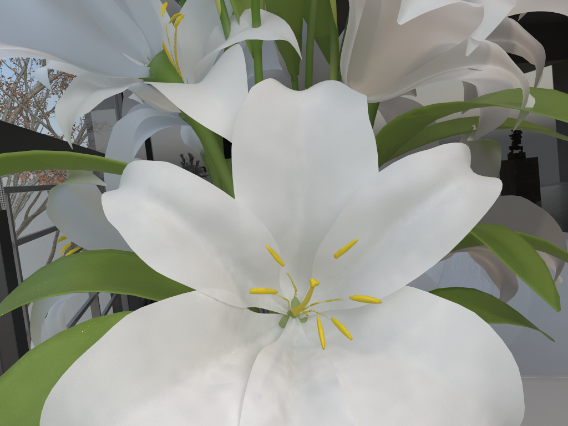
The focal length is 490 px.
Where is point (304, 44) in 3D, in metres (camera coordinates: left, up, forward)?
(-0.02, 0.16, 0.47)

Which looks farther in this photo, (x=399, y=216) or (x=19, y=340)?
(x=19, y=340)

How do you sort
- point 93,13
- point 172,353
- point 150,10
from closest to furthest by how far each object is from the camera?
point 172,353 → point 93,13 → point 150,10

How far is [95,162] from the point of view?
29 centimetres

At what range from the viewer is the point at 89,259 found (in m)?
0.32

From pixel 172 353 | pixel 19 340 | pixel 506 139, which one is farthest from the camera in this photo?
pixel 506 139

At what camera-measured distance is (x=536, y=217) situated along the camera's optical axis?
395 millimetres

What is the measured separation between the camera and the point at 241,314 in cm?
25

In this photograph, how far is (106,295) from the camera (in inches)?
99.4

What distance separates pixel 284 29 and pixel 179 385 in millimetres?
211

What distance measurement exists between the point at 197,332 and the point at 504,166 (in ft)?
14.2

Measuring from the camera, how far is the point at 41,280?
0.31 metres

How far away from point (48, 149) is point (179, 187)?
138 centimetres

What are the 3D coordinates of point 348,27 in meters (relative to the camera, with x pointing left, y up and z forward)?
(-0.04, 0.10, 0.28)

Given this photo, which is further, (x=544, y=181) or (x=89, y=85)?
(x=544, y=181)

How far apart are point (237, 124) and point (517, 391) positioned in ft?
0.56

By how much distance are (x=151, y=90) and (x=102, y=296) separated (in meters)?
2.34

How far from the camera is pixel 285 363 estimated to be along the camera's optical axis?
0.24 m

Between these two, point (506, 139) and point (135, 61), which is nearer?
point (135, 61)

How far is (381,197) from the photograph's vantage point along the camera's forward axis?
0.22 m

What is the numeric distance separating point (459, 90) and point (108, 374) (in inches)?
165

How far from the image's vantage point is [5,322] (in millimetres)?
941

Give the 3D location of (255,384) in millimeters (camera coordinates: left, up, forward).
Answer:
(12, -74, 207)
